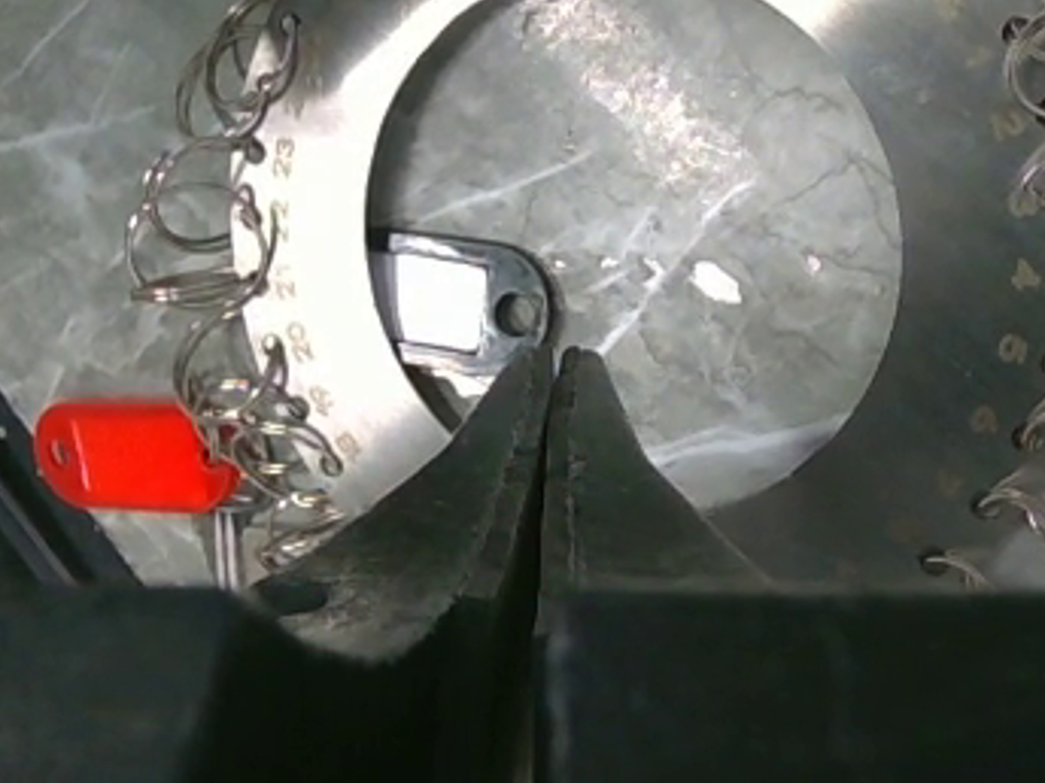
Compared with panning right, does panning the camera left carry less or more chance of the red key at pixel (135, 453) blocking the middle of the view?

more

Which edge of the image, right or left, should be trimmed inward to remove the red key at pixel (135, 453) while keeping the black key tag at pixel (454, 305)?

left

When a scanner sweeps this picture from top to bottom, does it reach the black key tag at pixel (454, 305) later than the red key at pixel (135, 453)?

no

